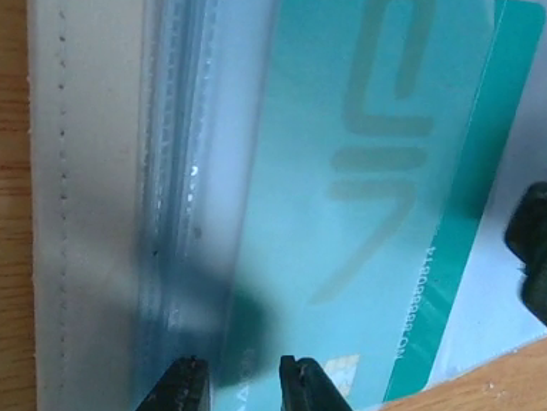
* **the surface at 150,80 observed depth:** 2.9 inches
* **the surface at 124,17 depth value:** 2.8 inches
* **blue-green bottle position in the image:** Not found
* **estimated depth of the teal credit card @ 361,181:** 3.7 inches
